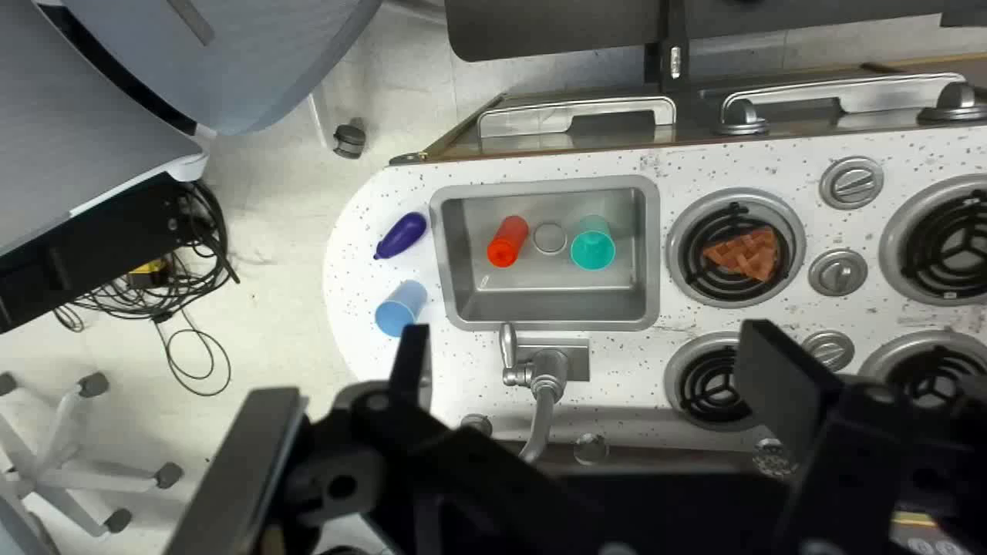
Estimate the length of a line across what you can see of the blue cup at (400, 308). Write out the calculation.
Real size ≈ 7.2 cm
Edge pixels: (380, 329), (423, 286)
Apparent size = √((423 - 380)² + (329 - 286)²) = 61 px
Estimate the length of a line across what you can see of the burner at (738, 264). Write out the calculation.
Real size ≈ 10.3 cm
Edge pixels: (710, 214), (756, 297)
Apparent size = √((756 - 710)² + (297 - 214)²) = 95 px
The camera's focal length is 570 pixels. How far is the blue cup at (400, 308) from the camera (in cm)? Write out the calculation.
Depth = focal length · real size / apparent size = 570 · 7.2 / 61 = 67.3 cm
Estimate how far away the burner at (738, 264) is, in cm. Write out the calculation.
Depth = focal length · real size / apparent size = 570 · 10.3 / 95 = 61.8 cm
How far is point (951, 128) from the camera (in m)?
0.505
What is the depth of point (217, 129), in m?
0.703
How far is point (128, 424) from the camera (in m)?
1.860
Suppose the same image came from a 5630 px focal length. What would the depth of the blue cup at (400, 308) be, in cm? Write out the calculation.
Depth = focal length · real size / apparent size = 5630 · 7.2 / 61 = 664.5 cm
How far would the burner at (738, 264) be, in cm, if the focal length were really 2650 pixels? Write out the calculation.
Depth = focal length · real size / apparent size = 2650 · 10.3 / 95 = 287.3 cm
